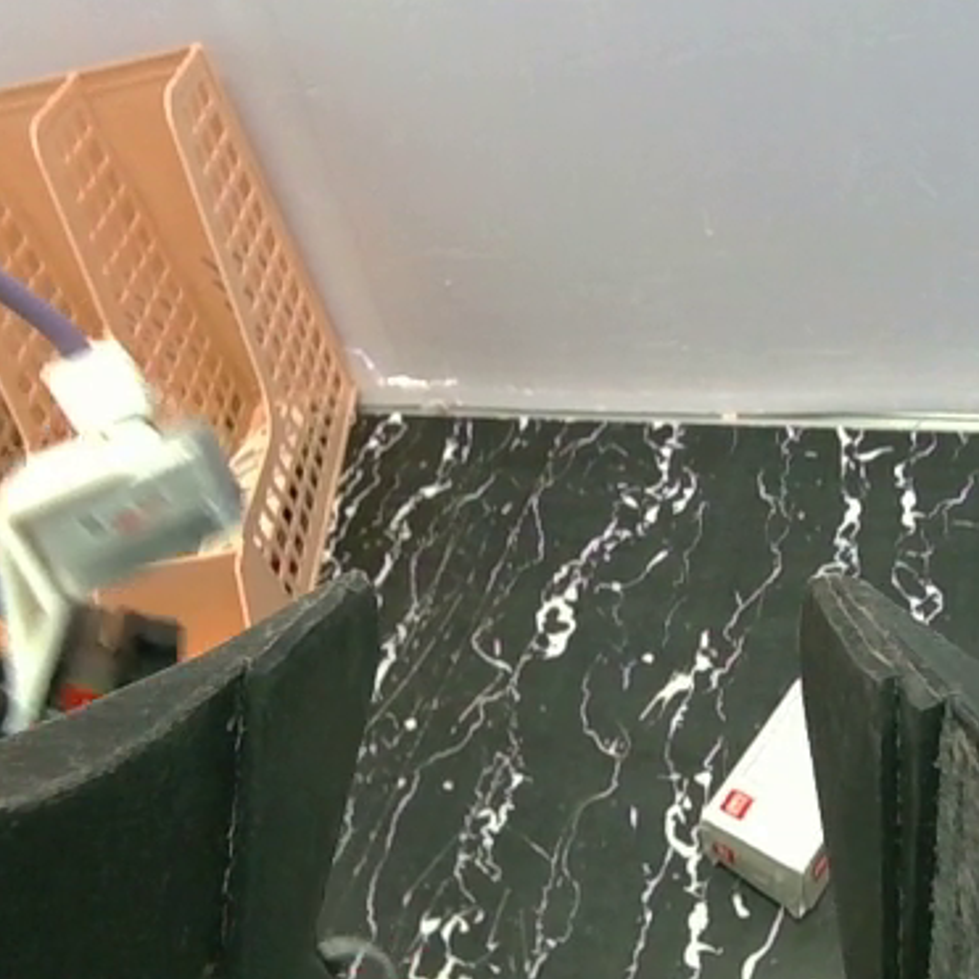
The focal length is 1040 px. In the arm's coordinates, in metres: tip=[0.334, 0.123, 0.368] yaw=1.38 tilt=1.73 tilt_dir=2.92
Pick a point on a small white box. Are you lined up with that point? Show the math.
Small white box: pixel (761, 824)
Spot straight below the gripper: below the picture
Error right in the picture: about 0.002 m
Error up in the picture: about 0.140 m
Picture right, in the arm's axes = (cos(yaw), sin(yaw)) = (cos(1.38), sin(1.38)) = (0.190, 0.982)
Picture up, in the arm's axes = (-sin(yaw), cos(yaw)) = (-0.982, 0.190)
Move = error right * picture right + error up * picture up = 0.002 * (0.190, 0.982) + 0.140 * (-0.982, 0.190) = (-0.137, 0.029) m
Target = tip + move = (0.334, 0.123) + (-0.137, 0.029) = (0.197, 0.152) m
Distance to move = sqrt((-0.137)^2 + 0.029^2) = 0.140 m
Lined up (within 0.02 m)? 0.140 >= 0.02, so no
